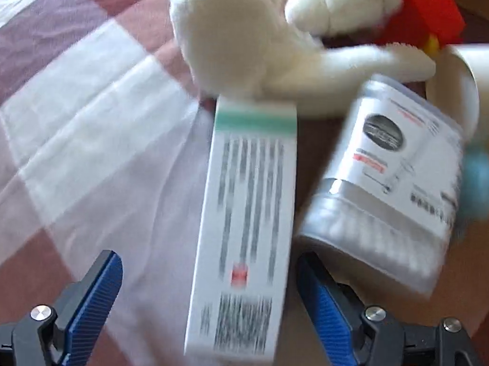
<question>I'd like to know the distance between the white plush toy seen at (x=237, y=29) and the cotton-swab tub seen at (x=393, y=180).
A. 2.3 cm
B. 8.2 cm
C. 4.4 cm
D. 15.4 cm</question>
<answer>B.</answer>
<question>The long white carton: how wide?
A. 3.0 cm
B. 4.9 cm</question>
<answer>A.</answer>
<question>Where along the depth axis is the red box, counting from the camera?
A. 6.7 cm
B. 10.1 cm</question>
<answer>B.</answer>
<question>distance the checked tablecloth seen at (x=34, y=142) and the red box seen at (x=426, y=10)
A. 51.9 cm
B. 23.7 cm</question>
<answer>B.</answer>
